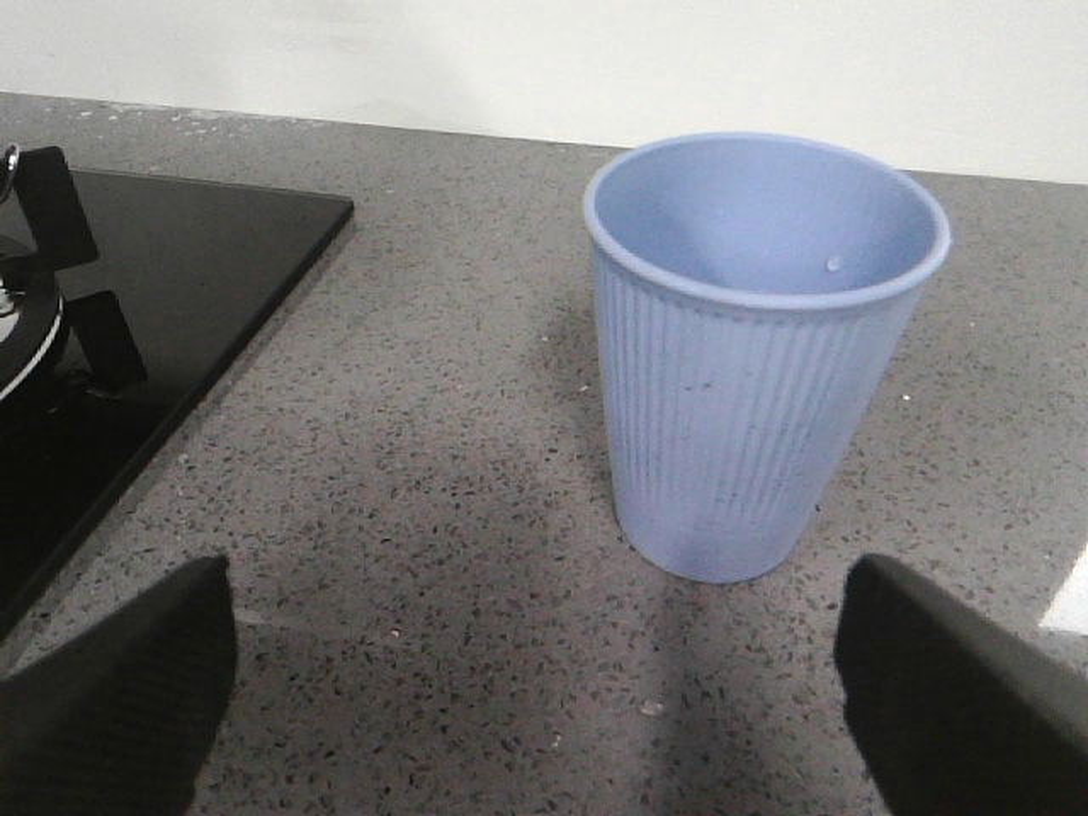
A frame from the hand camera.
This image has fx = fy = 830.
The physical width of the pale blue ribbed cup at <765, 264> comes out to 7 centimetres.
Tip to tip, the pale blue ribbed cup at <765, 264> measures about 11 centimetres.
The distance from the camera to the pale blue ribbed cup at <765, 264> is 24 centimetres.
